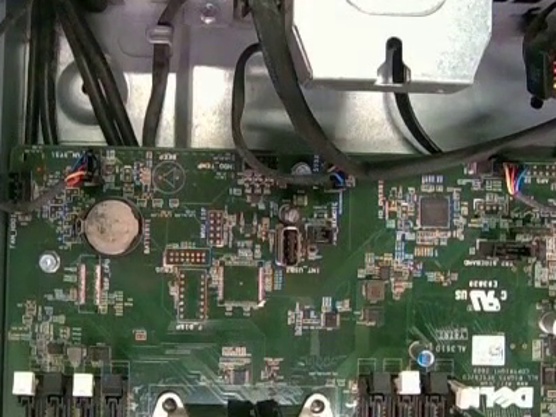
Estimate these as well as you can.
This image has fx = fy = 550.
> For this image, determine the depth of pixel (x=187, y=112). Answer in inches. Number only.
8.7
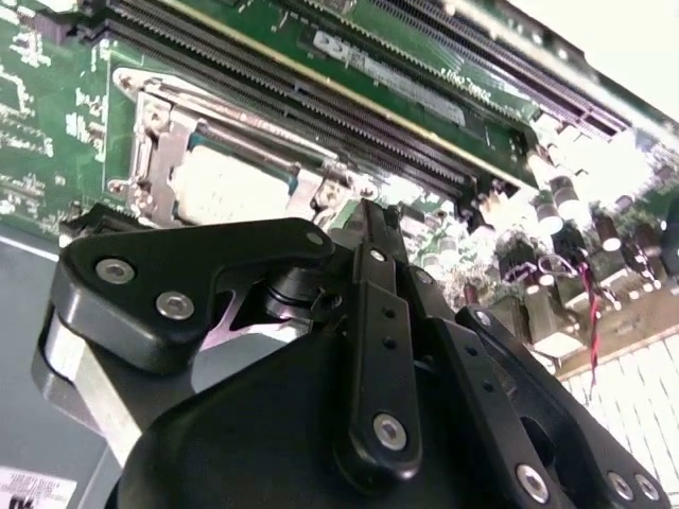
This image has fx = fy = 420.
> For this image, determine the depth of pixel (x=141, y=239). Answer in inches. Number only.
3.2
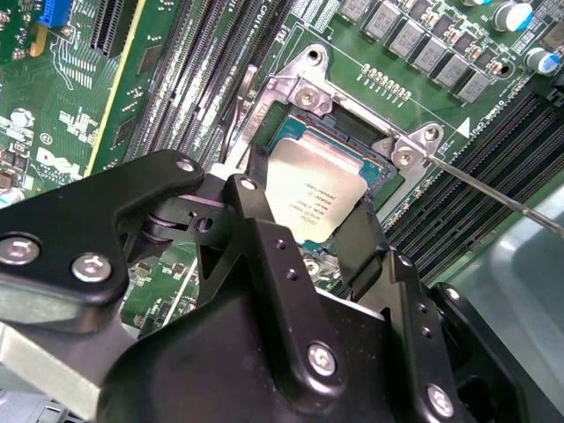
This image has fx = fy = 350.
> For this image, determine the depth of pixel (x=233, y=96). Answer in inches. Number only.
5.3
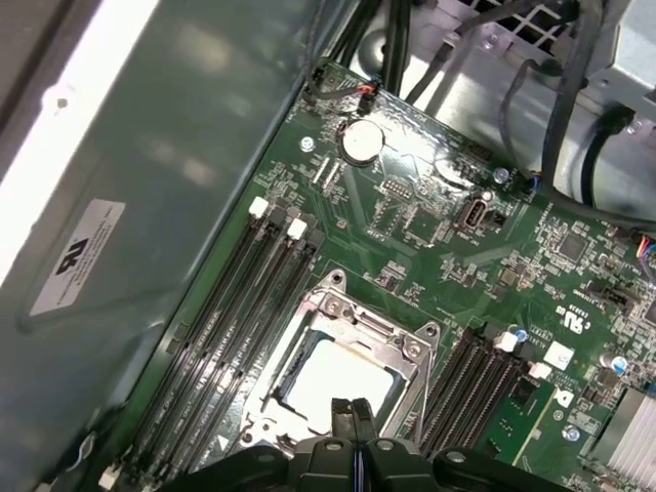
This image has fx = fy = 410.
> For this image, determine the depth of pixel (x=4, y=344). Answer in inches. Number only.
3.4
